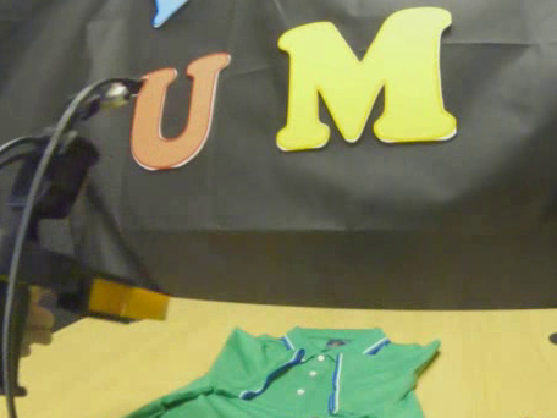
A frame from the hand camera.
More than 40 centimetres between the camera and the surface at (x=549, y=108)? yes
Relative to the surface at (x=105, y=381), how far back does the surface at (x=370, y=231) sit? 15.8 centimetres
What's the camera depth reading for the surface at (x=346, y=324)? 67.0 centimetres
